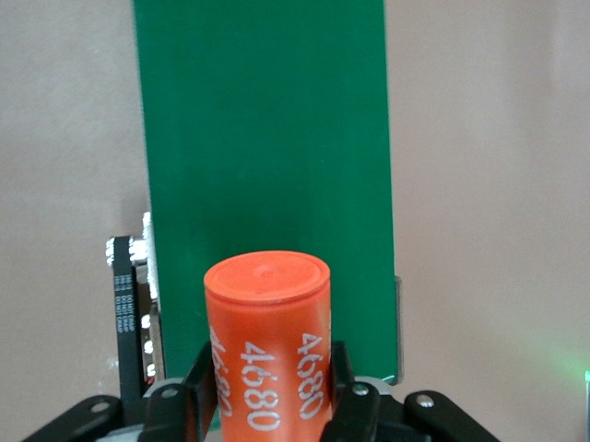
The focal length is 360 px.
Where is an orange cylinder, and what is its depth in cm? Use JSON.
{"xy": [267, 298], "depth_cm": 11.7}
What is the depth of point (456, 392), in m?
0.357
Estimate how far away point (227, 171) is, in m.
0.202
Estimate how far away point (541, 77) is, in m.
0.374
